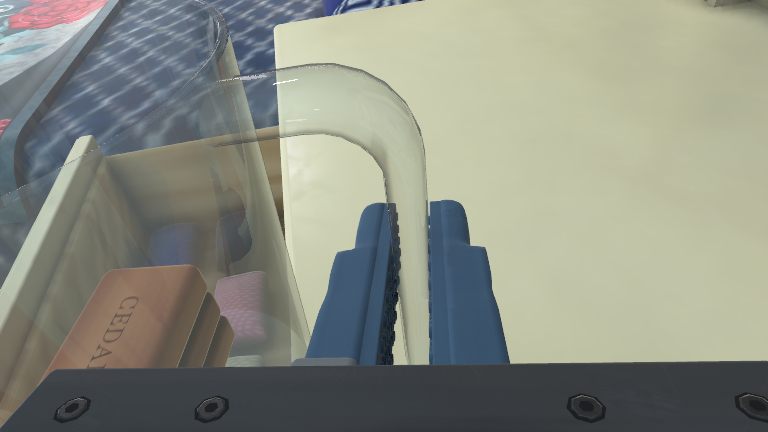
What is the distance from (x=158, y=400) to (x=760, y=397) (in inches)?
3.18

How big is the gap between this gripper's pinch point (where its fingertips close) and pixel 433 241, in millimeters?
28

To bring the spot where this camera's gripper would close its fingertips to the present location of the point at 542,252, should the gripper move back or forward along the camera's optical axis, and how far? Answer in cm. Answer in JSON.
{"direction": "forward", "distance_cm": 17.6}

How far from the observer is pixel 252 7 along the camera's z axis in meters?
1.35

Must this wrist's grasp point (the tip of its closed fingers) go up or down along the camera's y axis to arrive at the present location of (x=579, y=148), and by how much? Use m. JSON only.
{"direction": "up", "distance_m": 0.060}

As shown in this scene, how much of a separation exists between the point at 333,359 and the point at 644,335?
25.1 centimetres

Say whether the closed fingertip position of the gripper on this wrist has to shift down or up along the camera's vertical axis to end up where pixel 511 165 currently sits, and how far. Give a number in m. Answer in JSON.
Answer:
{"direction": "up", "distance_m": 0.045}

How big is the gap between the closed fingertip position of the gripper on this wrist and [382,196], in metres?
0.24

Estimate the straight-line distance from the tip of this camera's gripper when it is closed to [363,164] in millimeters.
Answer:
276

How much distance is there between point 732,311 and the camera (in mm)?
292

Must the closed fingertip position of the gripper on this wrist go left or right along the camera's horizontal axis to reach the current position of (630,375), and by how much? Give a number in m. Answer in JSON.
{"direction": "right", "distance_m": 0.024}

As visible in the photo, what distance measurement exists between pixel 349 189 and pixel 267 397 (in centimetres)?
34.1

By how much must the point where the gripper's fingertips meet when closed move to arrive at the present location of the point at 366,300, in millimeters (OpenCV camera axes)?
(-14, 14, -51)

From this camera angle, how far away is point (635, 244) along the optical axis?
33.7cm

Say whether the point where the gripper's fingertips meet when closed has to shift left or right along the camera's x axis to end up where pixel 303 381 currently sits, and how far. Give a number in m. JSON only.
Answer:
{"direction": "left", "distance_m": 0.021}

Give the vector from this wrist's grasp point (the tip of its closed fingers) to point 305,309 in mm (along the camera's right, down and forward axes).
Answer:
(-59, 55, 160)

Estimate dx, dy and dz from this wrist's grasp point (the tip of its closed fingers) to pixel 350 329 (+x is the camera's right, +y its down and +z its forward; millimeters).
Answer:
(-16, 19, -60)

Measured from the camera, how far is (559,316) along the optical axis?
301 millimetres

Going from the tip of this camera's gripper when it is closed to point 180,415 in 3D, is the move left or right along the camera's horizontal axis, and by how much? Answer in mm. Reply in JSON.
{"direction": "left", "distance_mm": 38}

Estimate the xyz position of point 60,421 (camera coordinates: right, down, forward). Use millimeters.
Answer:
(-45, 29, 72)
